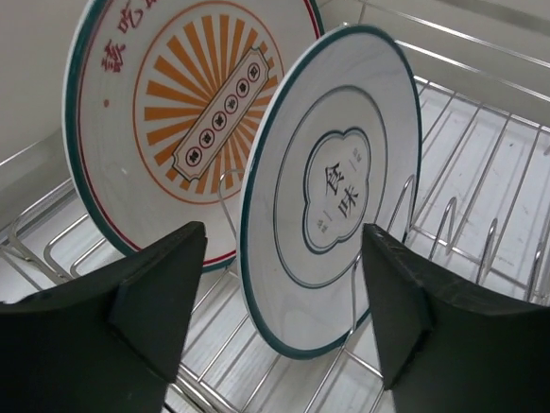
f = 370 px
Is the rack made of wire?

Yes, it is.

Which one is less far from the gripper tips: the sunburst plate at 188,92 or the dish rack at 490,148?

The sunburst plate

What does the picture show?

Two decorated plates stand upright in a metal wire rack, with dark gripper fingers in the foreground.

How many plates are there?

Two plates.

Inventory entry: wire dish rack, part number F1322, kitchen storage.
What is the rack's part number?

The rack's part number is F1322.

